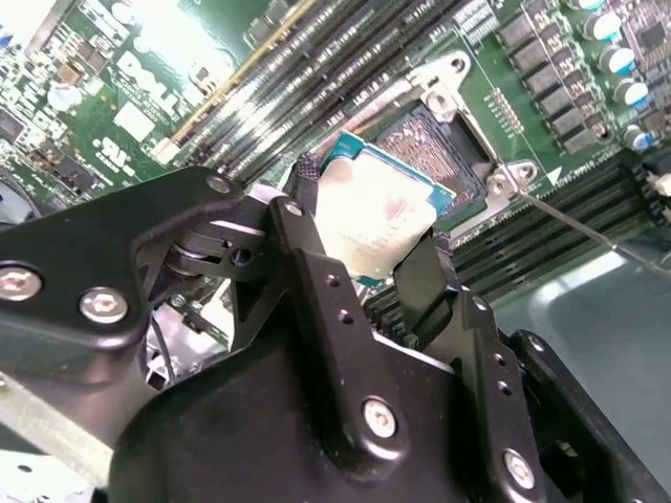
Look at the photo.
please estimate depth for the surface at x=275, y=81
159 millimeters

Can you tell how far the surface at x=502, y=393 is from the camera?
83 millimeters

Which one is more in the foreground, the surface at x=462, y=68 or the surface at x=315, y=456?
the surface at x=315, y=456

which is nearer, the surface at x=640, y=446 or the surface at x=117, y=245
the surface at x=117, y=245

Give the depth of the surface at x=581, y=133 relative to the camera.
161 millimeters

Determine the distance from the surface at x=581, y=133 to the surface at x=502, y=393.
125 millimeters

